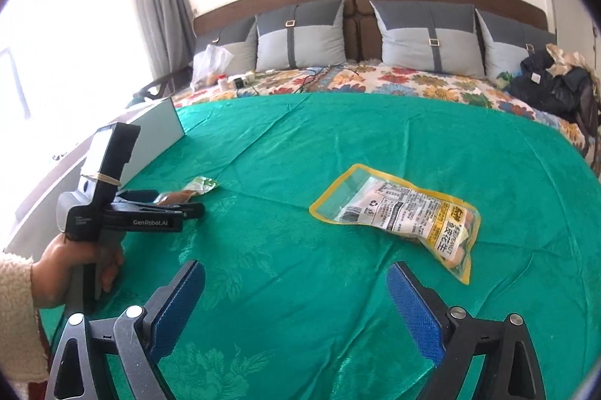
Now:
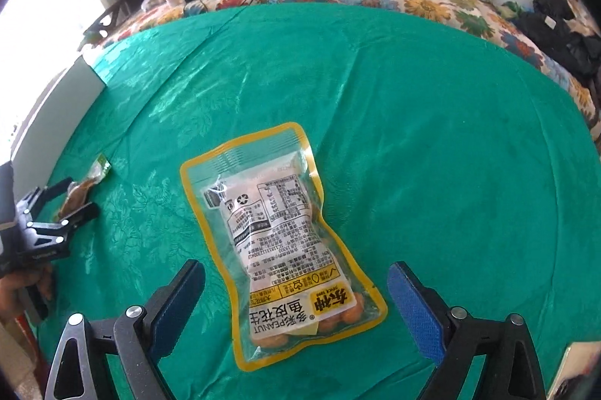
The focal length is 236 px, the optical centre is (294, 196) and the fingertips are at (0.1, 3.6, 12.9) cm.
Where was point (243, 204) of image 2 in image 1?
[376, 205]
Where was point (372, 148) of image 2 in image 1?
[433, 172]
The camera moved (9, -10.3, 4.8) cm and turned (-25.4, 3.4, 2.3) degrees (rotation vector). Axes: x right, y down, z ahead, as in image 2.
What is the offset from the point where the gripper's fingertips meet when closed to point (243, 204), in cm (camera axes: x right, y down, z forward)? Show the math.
In image 1: (376, 205)
Lens distortion: small
With the camera's turn undone = (376, 205) rotated by (25.4, -3.4, -2.3) degrees = (365, 92)
Disparity in x = 365 - 243 = 122 px
Pixels from centre = 365 - 294 = 71 px
Depth = (focal length * move right - pixels from centre * move ahead) / disparity = (236 * 9 - 71 * 4.8) / 122 = (2124 - 340.8) / 122 = 1783.2 / 122 = 14.6 cm
Right of the camera = (x - centre x) * depth / focal length = (243 - 294) * 14.6 / 236 = -3.2 cm
Down from the camera = (y - centre y) * depth / focal length = (204 - 196) * 14.6 / 236 = 0.5 cm
From the fingertips = (right, down, depth) - fingertips = (-3.2, 0.5, 14.6) - (0.1, 3.6, 12.9) = (-3.3, -3.1, 1.7) cm
Between the fingers? no
